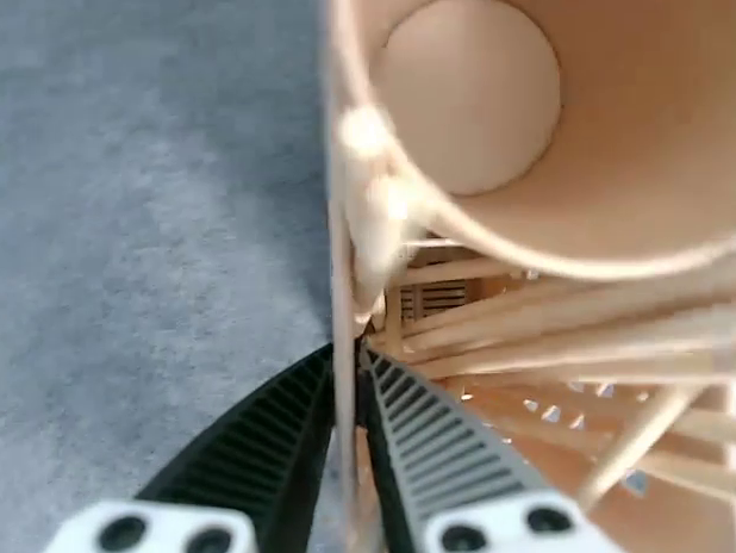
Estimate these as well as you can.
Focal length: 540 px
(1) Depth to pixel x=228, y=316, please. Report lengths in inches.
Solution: Somewhere near 10.0 inches.
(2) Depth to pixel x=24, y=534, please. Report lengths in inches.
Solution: Somewhere near 10.8 inches.
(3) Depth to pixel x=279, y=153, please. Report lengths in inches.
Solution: Somewhere near 9.6 inches.
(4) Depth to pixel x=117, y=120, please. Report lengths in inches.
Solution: Somewhere near 9.6 inches.
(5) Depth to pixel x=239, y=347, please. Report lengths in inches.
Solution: Somewhere near 10.1 inches.
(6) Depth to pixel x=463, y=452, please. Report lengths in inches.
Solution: Somewhere near 3.6 inches.
